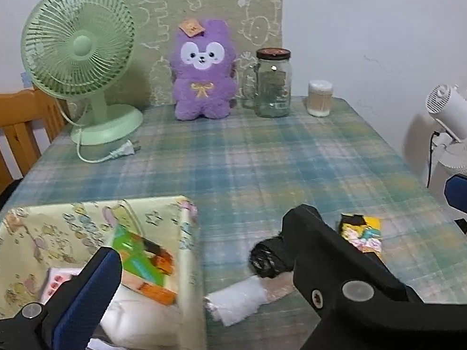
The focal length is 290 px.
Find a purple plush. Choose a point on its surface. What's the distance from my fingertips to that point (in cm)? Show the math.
Where the fingertips would meet: at (234, 244), depth ≈ 13.1 cm
Purple plush: at (203, 74), depth ≈ 56.9 cm
Forward = object depth - fingertip depth = 56.9 - 13.1 = 43.8 cm
Right of the fingertips ≈ -6.4 cm
Down from the fingertips ≈ -22.5 cm
Total distance = √(forward² + right² + down²) = √(43.8² + (-6.4)² + (-22.5)²) = 49.7 cm
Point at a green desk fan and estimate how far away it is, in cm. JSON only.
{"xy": [81, 60], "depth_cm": 41.4}
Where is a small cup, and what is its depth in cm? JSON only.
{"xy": [319, 98], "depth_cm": 59.7}
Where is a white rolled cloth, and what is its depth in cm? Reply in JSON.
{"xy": [236, 303], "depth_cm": 24.8}
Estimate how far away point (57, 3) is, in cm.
35.4
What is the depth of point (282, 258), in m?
0.27
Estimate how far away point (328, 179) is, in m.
0.43
